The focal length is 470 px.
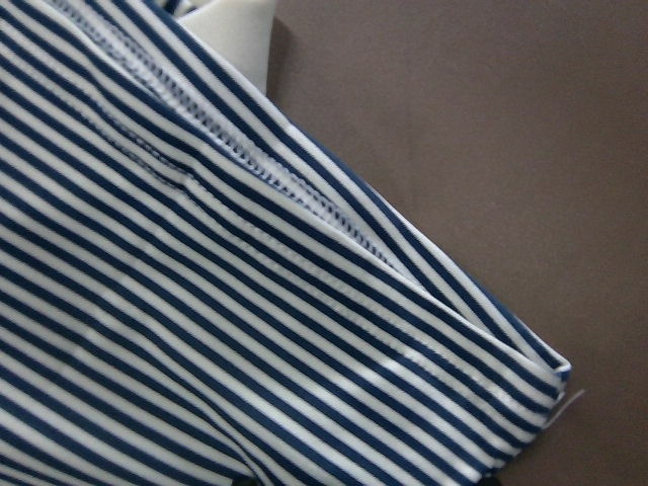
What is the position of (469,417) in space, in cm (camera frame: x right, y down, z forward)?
(4.2, 5.1, 13.6)

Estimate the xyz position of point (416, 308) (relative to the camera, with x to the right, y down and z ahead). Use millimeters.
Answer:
(27, 20, 138)

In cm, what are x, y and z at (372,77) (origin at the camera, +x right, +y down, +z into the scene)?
(1.5, -5.2, 15.0)

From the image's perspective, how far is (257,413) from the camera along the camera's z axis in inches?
5.16

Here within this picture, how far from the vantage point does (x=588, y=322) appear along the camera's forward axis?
147mm

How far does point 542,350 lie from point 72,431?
137 mm

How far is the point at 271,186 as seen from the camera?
5.43 inches

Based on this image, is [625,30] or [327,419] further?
[625,30]

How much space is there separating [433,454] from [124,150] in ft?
0.415

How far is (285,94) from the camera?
0.486ft

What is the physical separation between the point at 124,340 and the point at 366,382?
0.234 ft

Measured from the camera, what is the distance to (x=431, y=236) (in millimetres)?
147

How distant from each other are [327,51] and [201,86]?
0.042 metres

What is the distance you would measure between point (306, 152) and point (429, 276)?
53mm

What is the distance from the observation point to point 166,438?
0.437 feet

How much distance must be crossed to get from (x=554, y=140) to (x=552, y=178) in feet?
0.041

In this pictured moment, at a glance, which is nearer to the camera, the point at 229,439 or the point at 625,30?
the point at 229,439

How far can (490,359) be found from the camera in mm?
137

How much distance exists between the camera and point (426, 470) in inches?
5.22

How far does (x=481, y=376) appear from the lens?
0.137m
